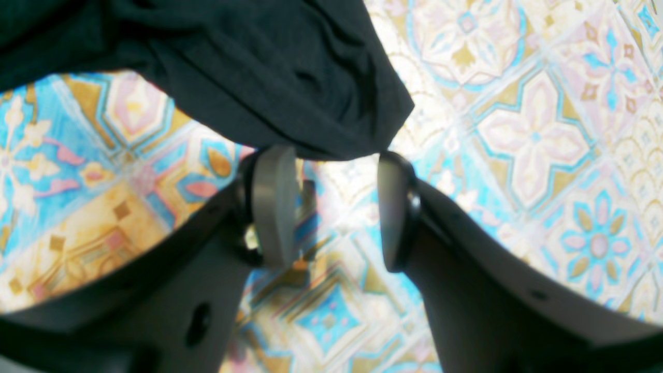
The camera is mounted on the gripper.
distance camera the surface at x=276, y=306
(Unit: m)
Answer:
0.161
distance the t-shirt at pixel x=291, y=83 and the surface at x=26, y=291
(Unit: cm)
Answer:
17.4
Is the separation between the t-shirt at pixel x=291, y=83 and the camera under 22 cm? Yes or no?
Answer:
yes
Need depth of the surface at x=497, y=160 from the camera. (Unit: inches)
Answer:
7.4
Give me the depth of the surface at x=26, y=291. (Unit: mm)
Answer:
142
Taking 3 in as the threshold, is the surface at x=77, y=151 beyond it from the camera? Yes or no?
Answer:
yes
